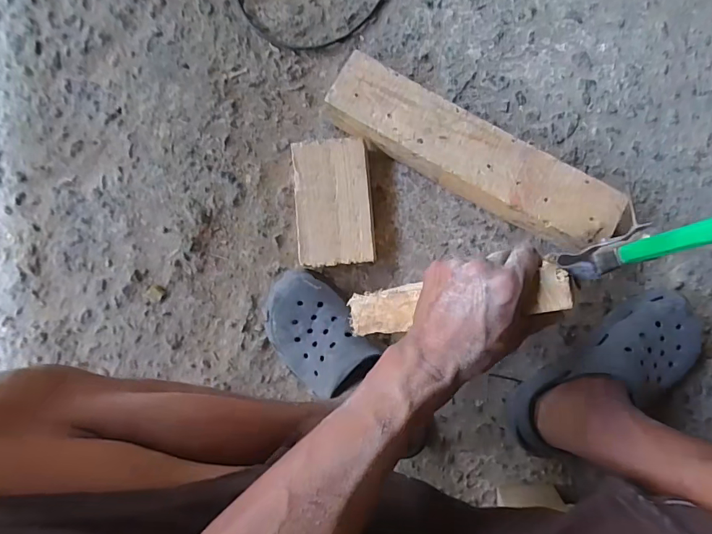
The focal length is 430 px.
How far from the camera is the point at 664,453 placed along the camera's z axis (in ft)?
1.337

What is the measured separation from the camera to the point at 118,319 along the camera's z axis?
659 mm

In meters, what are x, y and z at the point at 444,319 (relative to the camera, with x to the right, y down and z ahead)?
(0.070, 0.041, 0.334)

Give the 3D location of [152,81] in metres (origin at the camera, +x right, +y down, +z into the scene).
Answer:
(-0.293, -0.271, 0.671)

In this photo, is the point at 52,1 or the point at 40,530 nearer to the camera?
the point at 40,530

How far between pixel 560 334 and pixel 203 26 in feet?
2.236

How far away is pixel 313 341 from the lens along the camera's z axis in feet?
1.861

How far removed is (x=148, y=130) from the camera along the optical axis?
0.668 meters

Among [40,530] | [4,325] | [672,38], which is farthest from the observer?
[4,325]

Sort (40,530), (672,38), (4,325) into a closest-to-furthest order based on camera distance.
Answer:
1. (40,530)
2. (672,38)
3. (4,325)

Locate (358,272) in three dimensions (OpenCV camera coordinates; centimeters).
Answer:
(0.6, 0.8, 62.4)

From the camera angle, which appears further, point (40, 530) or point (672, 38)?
point (672, 38)

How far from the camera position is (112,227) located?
2.193 ft

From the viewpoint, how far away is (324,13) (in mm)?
648

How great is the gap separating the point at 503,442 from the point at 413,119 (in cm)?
45.7

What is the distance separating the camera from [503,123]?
61.3 centimetres

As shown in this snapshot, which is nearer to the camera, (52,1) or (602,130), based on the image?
(602,130)

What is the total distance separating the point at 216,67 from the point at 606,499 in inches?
28.44

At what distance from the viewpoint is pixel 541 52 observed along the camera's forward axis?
2.008 feet

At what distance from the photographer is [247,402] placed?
40.2cm

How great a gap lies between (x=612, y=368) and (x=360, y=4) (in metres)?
0.613

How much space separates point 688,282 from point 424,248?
38.0 cm

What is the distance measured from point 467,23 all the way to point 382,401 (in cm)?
56.8
